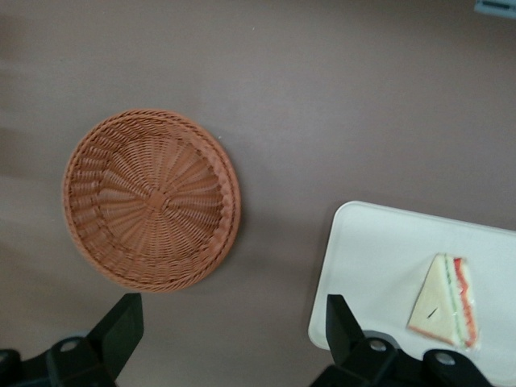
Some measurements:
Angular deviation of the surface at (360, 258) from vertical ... 90°
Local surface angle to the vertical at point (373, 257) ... 90°
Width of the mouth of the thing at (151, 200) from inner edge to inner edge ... 27 cm
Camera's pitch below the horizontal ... 83°
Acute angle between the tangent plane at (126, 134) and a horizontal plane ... 58°
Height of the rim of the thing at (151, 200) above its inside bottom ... 5 cm
